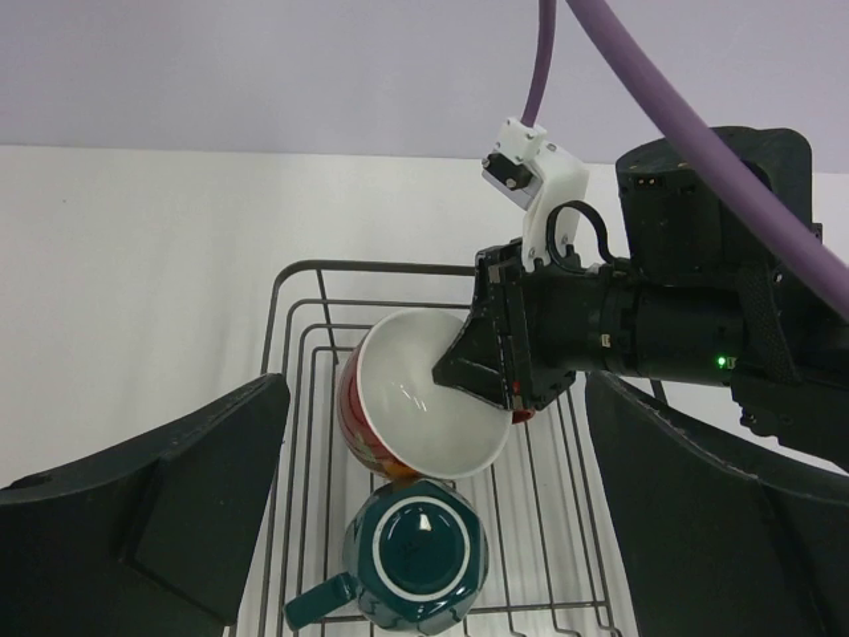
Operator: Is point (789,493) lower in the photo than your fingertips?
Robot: Yes.
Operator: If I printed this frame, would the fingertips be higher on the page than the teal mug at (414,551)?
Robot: Yes.
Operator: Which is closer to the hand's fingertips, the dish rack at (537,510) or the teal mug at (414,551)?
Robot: The teal mug.
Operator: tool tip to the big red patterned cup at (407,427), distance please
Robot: 21 centimeters.
